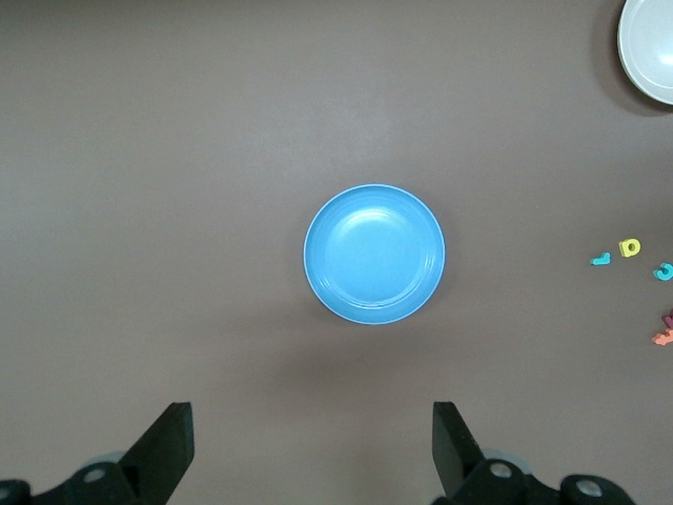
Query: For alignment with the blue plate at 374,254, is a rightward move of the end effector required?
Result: yes
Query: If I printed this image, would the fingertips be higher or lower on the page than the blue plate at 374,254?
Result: lower
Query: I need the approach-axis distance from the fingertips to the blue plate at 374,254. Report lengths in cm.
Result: 42.7 centimetres
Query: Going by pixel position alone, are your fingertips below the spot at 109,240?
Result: yes
